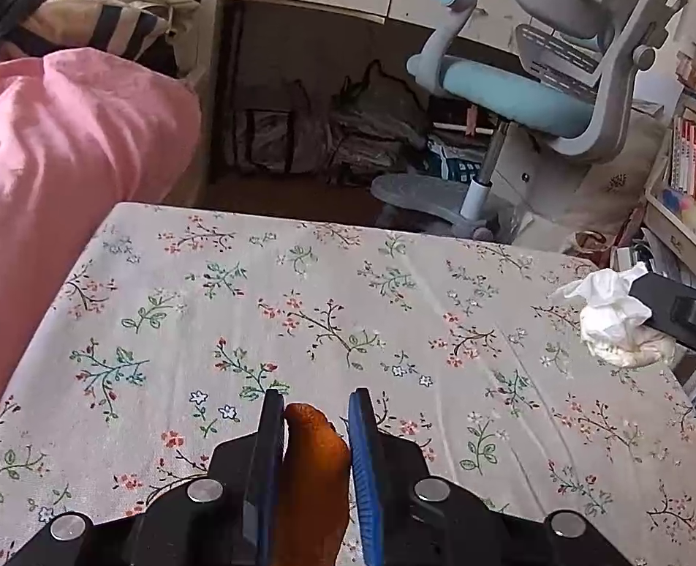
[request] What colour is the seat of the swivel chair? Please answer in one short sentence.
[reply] The seat of the chair is light blue.
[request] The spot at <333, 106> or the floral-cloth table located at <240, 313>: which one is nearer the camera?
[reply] floral-cloth table located at <240, 313>
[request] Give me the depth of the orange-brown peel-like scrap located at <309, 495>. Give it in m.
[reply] 0.103
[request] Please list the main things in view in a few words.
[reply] Gripper, orange-brown object, floral cloth, swivel chair, pink fabric, crumpled white tissue, bags
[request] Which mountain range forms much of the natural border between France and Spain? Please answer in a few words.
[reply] The Pyrenees
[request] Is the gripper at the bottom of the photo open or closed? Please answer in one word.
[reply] Open
